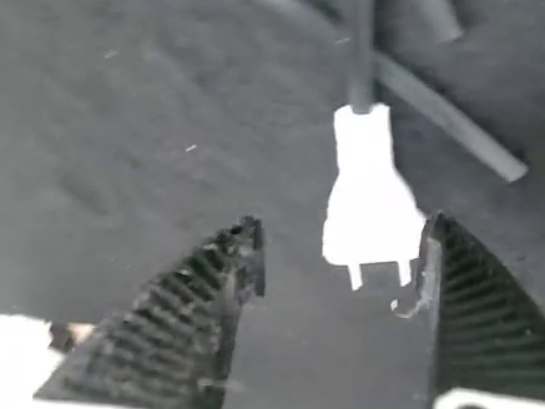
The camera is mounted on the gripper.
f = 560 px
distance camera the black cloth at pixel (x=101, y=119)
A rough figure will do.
15 centimeters.
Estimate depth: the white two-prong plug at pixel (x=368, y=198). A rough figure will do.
13 centimeters.
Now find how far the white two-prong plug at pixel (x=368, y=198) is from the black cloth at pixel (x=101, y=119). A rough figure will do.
7 centimeters.
